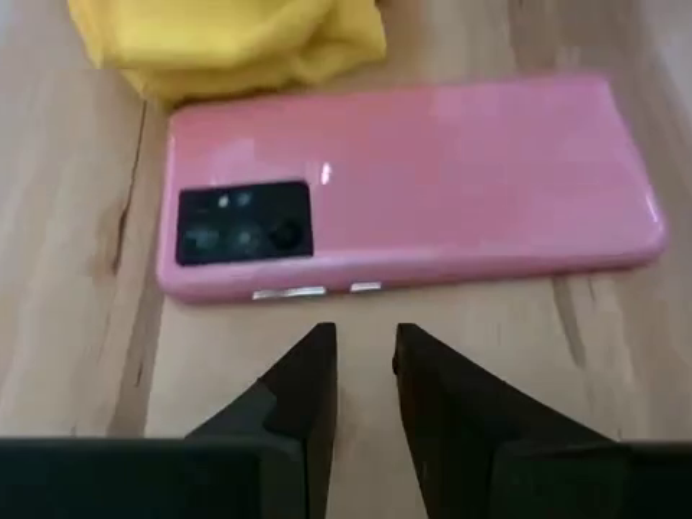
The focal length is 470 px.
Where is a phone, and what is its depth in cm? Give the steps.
Location: (362, 192)
Opposite edges: (162, 205), (644, 170)
Apparent span = √((644 - 162)² + (205 - 170)²) = 483 px
True span ≈ 15.3 cm
Depth = focal length × true span / apparent span = 470 × 15.3 / 483 = 14.9 cm
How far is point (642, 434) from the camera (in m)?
0.122
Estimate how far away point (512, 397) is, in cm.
6.9
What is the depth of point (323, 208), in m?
0.151
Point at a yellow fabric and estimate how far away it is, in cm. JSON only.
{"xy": [199, 49], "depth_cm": 14.9}
